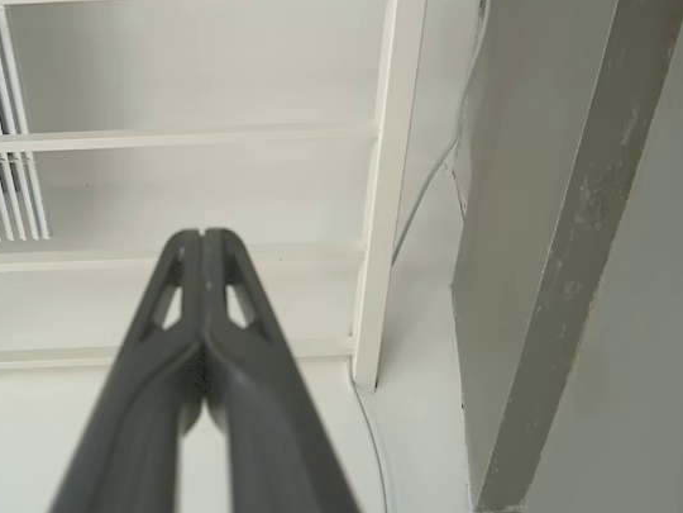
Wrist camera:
pixel (471, 492) behind pixel (38, 190) (depth): 10.3 inches.
pixel (525, 145)–pixel (471, 492) distance: 23.0 inches.
farther from viewpoint pixel (459, 271) vs pixel (149, 141): Pixel (459, 271).
pixel (525, 145) depth estimate: 34.5 inches.
depth at pixel (674, 53): 27.9 inches.
distance pixel (459, 271) to pixel (149, 141): 23.1 inches.
estimated 3D distance, pixel (414, 493) to pixel (38, 190): 30.5 inches.
pixel (414, 493) z-depth: 43.3 inches.
